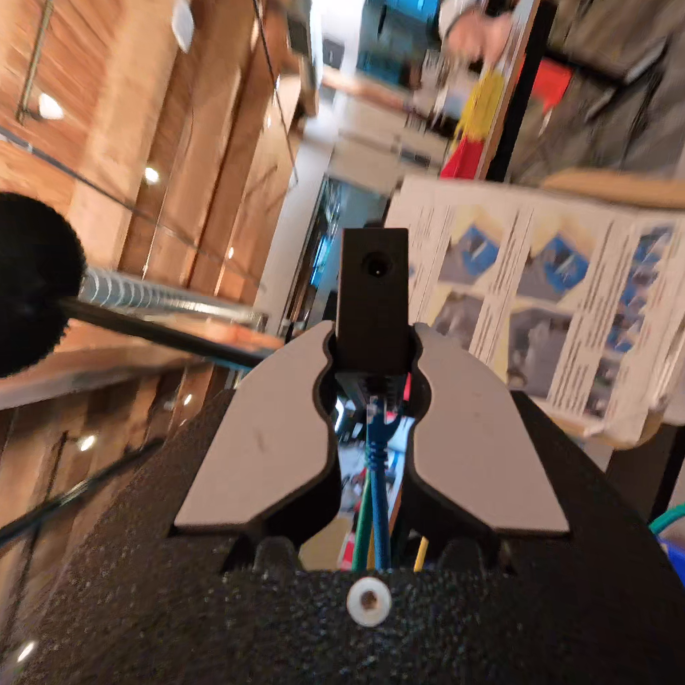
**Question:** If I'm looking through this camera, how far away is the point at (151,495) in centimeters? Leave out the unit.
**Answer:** 6.9

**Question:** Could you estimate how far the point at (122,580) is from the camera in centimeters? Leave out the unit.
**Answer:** 5.7

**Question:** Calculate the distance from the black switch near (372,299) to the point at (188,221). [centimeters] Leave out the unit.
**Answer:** 474.4

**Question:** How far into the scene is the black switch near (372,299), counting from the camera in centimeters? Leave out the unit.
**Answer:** 11.3

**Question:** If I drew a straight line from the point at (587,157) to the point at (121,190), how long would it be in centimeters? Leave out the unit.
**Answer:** 338.7

